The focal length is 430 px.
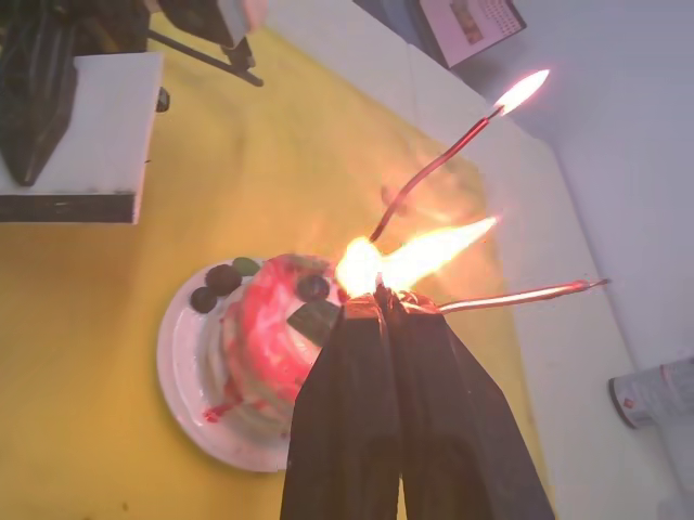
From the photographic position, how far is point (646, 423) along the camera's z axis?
0.542 m

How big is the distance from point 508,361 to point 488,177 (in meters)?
0.283

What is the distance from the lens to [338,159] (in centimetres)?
41.0

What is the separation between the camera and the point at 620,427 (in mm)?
509

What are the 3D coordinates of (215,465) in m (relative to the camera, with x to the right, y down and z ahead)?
(-0.068, 0.109, 0.219)

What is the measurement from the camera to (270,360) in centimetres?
17.9

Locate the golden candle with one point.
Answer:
[515, 298]

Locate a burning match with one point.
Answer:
[370, 285]

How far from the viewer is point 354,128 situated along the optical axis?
0.454 m

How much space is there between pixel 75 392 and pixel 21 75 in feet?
0.454

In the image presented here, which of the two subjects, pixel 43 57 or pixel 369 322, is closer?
pixel 369 322

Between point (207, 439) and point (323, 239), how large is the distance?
0.182 m

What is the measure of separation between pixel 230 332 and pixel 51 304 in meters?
0.093

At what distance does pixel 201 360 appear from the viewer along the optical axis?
0.687 ft

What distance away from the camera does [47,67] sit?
0.517ft

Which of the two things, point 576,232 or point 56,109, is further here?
point 576,232

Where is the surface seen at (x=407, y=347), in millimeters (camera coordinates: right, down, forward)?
(11, 16, 73)

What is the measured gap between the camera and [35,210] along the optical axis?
15.6 cm

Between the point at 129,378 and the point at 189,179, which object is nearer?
the point at 129,378
